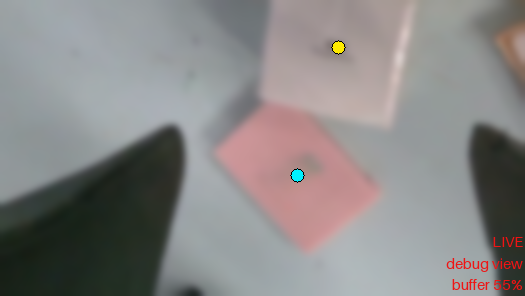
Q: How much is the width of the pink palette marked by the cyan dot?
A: Approx. 7.4 centimeters
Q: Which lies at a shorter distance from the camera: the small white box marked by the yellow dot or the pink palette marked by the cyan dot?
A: The small white box
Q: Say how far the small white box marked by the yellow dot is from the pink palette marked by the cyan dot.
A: Approx. 8.5 centimeters
